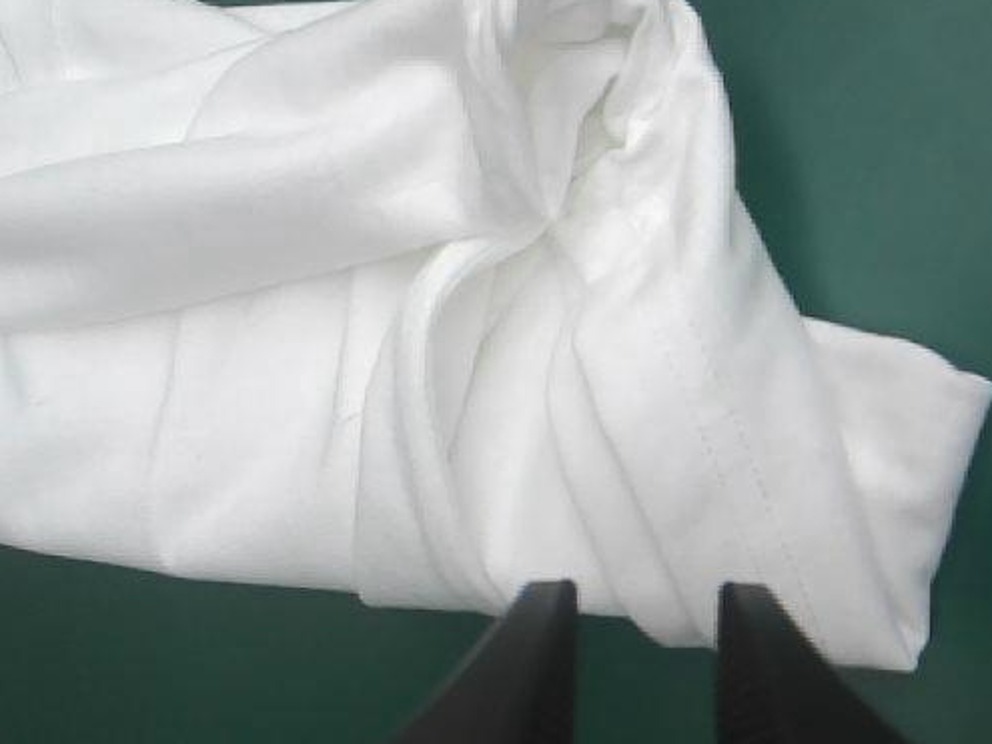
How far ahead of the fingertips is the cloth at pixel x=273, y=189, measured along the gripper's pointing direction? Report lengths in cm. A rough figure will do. 10
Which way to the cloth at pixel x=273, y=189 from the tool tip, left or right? left
